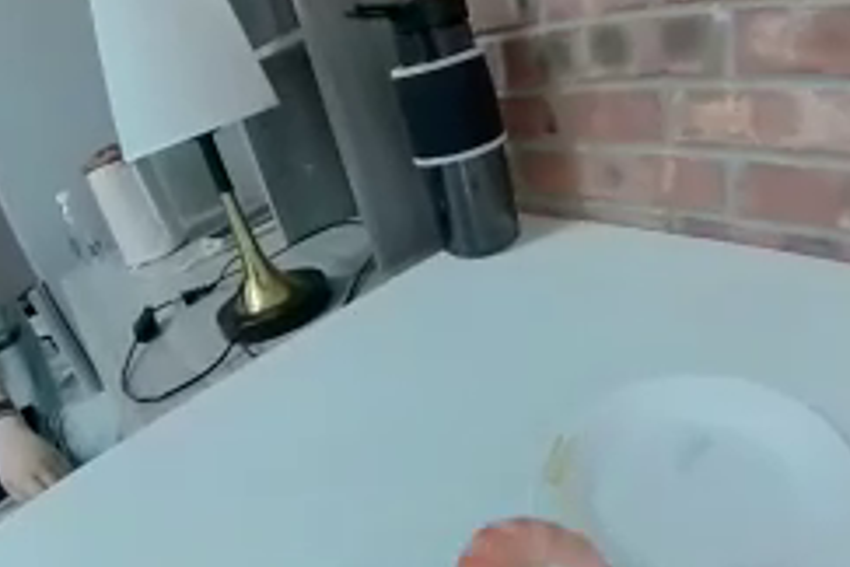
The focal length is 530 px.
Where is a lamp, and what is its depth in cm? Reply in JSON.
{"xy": [180, 68], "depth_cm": 39.0}
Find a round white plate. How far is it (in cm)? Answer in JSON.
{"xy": [718, 491], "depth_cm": 22.6}
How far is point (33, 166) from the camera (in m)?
1.167
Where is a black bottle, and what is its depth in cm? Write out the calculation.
Position in the image: (445, 85)
Opposite edges: (409, 136), (494, 104)
Size in the image = √((494 − 409)² + (136 − 104)²) = 91 px
Actual size ≈ 8.1 cm
Distance = focal length × actual size / size in the image = 530 × 8.1 / 91 = 47.2 cm
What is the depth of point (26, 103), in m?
1.107
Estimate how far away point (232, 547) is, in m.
0.261
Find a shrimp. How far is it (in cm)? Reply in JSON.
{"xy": [508, 554], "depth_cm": 12.0}
